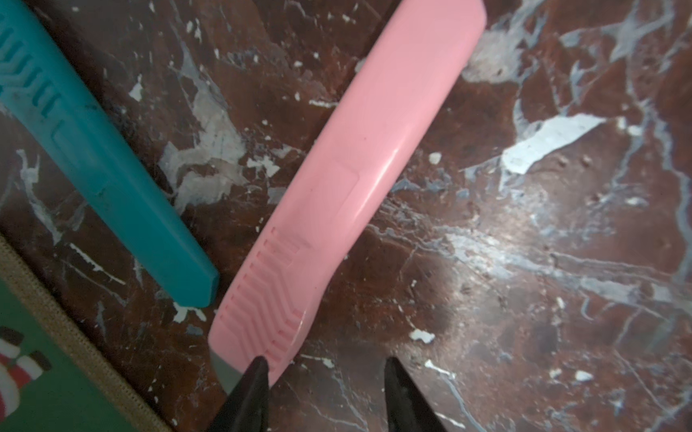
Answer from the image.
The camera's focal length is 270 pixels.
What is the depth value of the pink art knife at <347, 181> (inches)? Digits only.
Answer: 3.4
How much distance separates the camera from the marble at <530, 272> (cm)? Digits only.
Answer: 9.5
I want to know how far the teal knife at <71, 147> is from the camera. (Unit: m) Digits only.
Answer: 0.096
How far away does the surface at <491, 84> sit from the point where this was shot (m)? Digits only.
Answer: 0.086
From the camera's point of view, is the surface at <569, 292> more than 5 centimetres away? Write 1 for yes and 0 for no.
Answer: 1
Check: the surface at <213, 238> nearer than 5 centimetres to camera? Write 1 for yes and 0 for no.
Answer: 0
